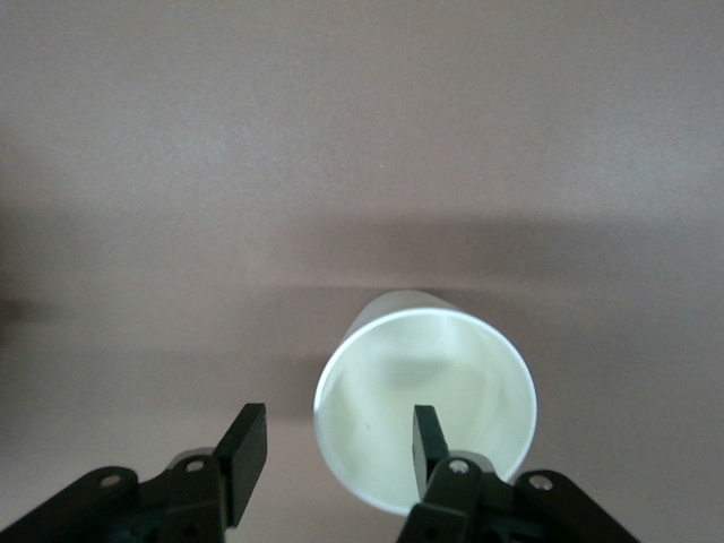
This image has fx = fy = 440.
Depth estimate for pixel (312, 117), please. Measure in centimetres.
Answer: 21.2 cm
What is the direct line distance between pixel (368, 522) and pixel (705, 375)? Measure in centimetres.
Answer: 20.2 cm
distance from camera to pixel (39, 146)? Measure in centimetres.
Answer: 21.5 cm
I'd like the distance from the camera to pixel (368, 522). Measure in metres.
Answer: 0.249 m
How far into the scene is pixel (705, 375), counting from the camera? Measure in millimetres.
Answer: 234 mm
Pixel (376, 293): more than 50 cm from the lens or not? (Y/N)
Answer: N
